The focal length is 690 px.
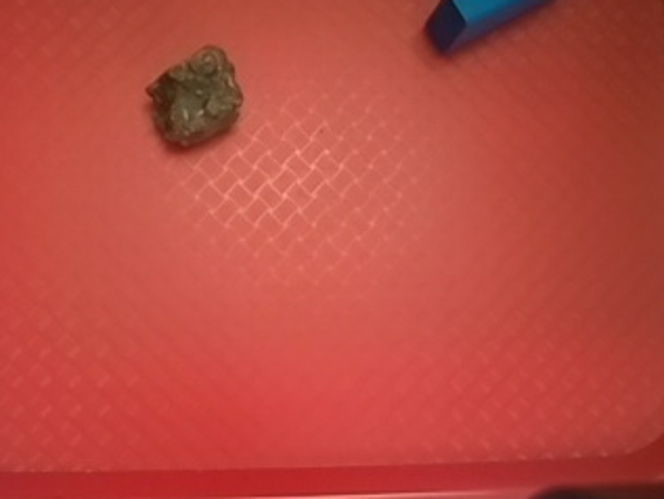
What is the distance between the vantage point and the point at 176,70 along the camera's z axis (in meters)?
0.279

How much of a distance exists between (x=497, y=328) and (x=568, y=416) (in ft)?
0.157

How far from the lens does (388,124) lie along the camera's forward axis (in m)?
0.303

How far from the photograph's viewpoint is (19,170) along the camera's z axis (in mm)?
276

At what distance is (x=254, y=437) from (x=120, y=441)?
0.054 metres

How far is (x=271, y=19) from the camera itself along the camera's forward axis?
302 mm

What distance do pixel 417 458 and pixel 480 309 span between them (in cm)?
6.7

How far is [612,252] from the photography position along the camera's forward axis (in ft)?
1.018

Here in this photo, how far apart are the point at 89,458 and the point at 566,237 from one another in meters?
0.220

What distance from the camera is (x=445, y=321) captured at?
0.963 ft

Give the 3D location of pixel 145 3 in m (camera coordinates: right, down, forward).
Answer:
(-0.078, -0.105, 0.294)

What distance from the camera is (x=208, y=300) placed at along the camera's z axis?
0.279m

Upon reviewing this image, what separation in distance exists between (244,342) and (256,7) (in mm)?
143

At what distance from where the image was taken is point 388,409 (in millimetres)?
284

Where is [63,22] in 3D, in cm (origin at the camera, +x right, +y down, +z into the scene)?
(-11.2, -9.7, 28.7)

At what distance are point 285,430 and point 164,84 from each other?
0.487ft

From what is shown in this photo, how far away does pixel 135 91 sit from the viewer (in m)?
0.288

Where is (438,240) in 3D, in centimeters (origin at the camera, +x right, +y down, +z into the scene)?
(4.5, -0.4, 29.8)
